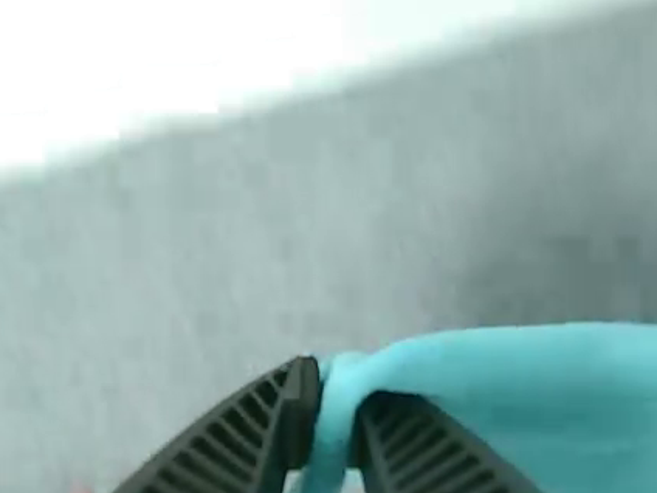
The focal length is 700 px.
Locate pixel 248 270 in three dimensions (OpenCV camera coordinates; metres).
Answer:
(-0.041, 0.012, 0.360)

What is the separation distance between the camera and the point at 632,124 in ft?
1.139

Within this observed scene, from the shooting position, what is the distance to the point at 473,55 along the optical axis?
382mm

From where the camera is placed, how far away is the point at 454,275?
337mm

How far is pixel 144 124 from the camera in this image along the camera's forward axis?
409mm

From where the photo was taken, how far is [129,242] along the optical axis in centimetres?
38.2

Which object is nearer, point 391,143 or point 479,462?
point 479,462

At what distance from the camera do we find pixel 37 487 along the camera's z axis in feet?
1.109

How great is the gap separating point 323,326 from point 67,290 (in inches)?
5.55

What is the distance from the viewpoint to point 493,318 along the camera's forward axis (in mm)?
324

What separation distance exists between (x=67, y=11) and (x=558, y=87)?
259 mm

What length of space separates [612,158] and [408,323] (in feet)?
0.430

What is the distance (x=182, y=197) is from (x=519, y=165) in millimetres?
180

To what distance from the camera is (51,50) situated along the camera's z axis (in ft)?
1.246

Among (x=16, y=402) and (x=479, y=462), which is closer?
(x=479, y=462)

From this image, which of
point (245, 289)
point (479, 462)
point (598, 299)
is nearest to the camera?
point (479, 462)

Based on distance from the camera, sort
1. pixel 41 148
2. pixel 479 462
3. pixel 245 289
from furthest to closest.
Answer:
pixel 41 148 → pixel 245 289 → pixel 479 462

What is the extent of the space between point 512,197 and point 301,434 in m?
0.253

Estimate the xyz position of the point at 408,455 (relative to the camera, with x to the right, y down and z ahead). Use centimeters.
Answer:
(1.2, 3.2, 10.5)

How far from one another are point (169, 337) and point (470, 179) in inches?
6.76

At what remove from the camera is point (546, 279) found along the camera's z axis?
326mm

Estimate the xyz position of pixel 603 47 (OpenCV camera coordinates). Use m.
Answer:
(0.146, -0.105, 0.367)

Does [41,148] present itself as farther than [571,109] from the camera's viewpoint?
Yes
